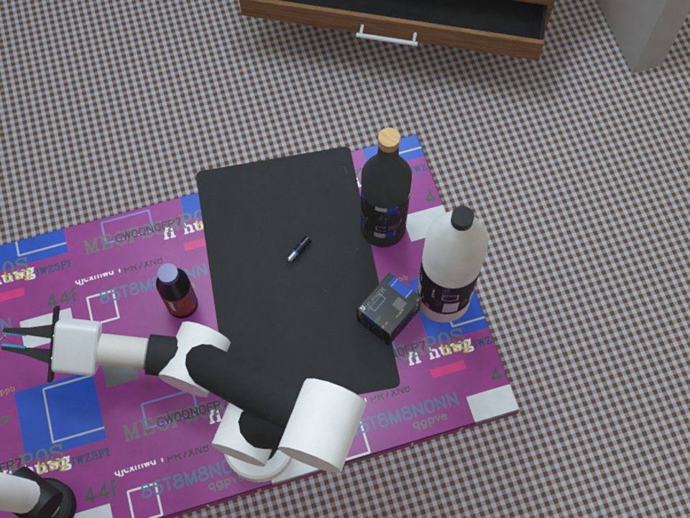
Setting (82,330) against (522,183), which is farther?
(522,183)

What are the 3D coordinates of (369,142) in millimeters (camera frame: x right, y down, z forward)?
(63, -304, 2526)

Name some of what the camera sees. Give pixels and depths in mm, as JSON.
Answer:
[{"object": "bottle", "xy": [176, 291], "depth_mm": 1471}]

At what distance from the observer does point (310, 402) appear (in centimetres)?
114.7

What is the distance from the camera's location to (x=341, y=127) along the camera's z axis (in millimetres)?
2543

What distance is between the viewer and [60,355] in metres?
1.426

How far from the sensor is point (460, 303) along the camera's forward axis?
4.893 feet

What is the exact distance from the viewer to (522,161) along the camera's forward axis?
250.1cm

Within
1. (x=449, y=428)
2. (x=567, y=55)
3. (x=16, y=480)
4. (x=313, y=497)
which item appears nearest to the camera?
(x=16, y=480)

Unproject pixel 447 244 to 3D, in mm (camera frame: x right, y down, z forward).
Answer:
(140, -19, 1326)

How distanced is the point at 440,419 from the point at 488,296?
89.7cm

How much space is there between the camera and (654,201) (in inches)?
96.61

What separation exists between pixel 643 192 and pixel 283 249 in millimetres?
1221

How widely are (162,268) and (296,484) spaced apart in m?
0.906

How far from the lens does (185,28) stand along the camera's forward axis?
266.6 centimetres

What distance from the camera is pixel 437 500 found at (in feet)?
7.144

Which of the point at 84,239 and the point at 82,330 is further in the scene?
the point at 84,239

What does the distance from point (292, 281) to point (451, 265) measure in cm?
33.9
